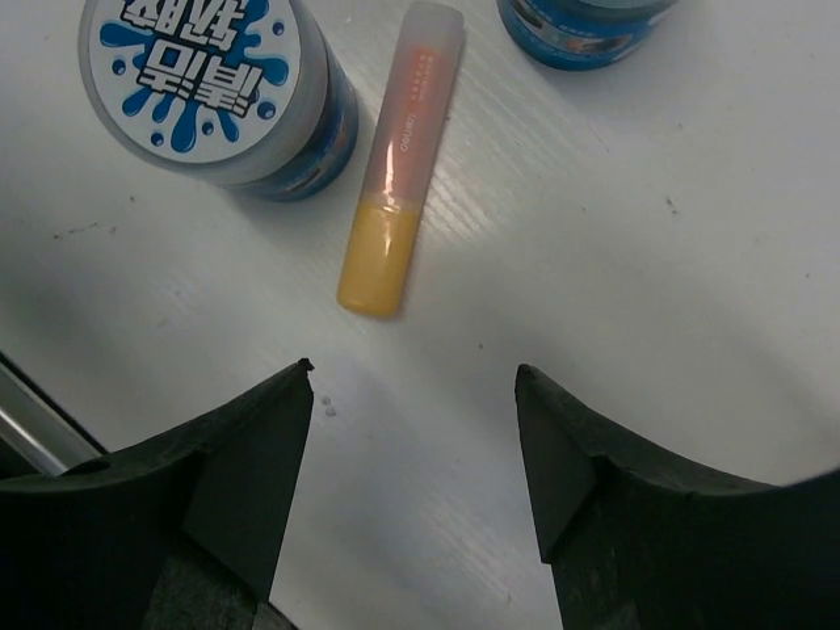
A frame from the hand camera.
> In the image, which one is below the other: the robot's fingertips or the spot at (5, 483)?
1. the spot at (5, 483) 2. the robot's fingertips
1
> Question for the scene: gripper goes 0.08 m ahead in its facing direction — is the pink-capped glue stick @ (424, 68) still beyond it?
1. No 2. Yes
2
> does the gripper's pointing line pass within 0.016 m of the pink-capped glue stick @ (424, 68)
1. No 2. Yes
1
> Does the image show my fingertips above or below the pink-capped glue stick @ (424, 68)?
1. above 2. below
2
